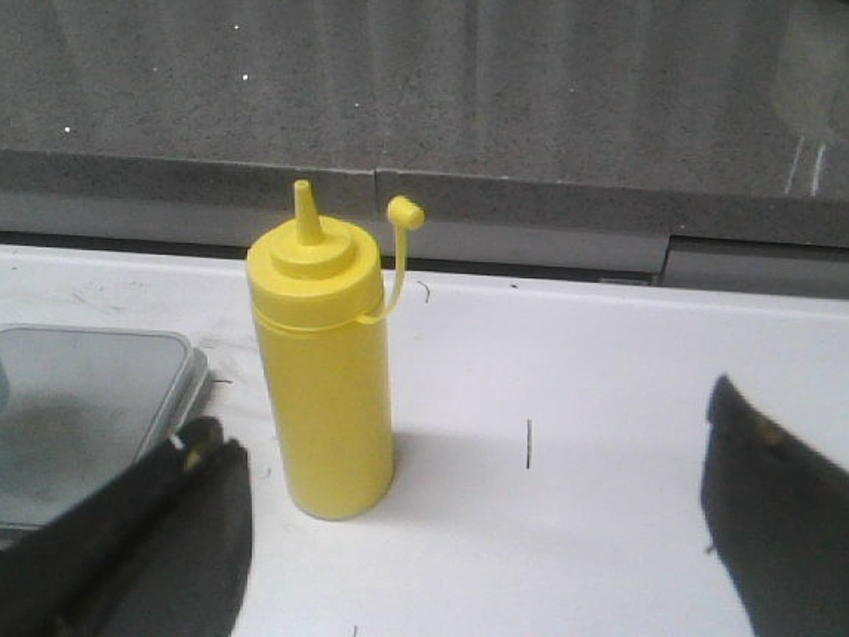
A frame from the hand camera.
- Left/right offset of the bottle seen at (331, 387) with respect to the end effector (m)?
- 0.063m to the left.
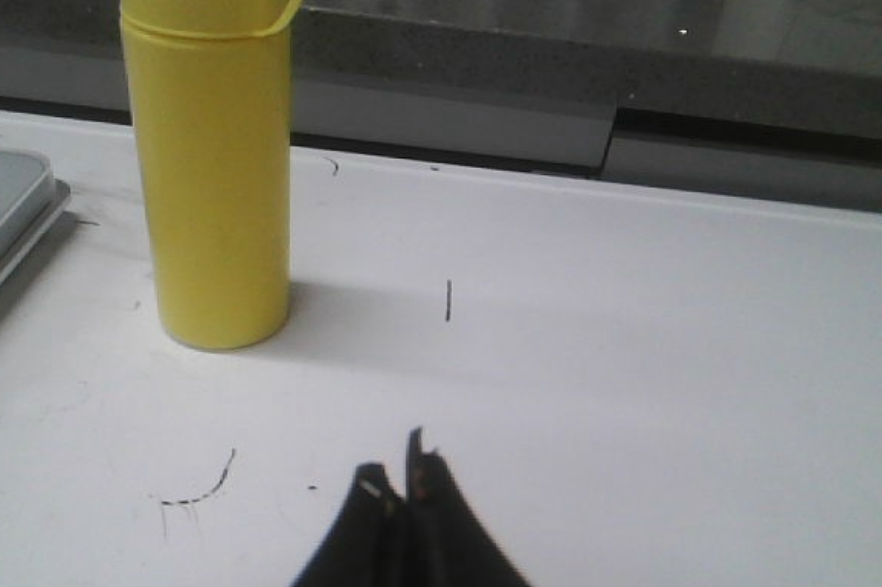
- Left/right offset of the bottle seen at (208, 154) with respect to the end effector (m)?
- 0.073m to the left.
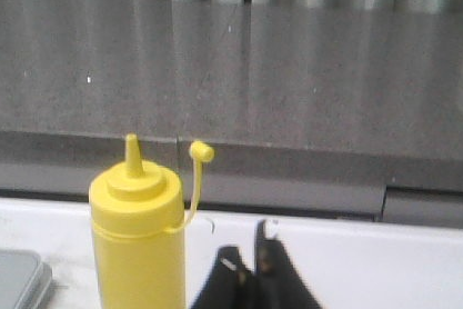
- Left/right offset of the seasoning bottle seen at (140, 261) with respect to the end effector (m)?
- 0.071m to the left.
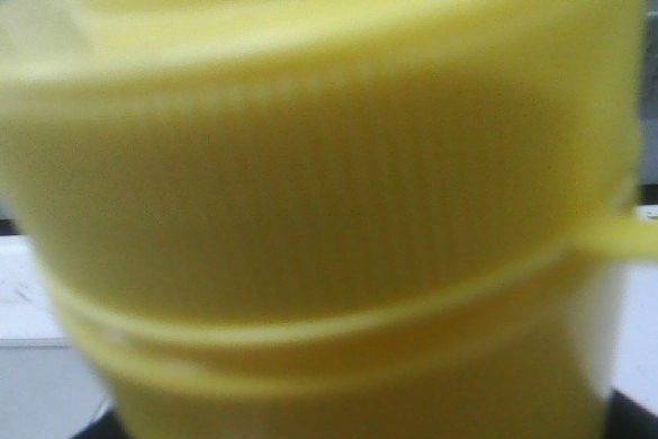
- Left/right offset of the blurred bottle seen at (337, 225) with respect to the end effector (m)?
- 0.010m to the left.
